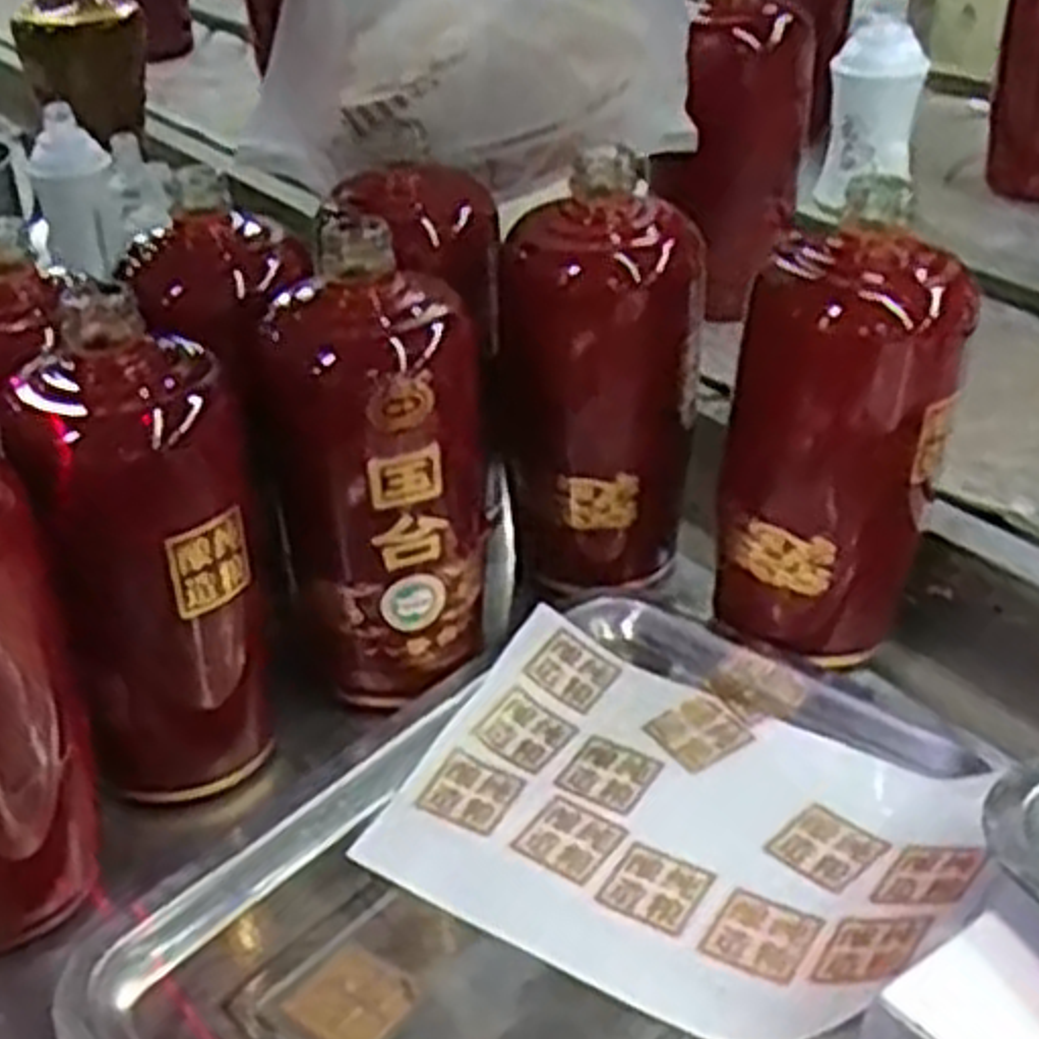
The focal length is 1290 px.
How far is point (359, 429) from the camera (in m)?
0.466
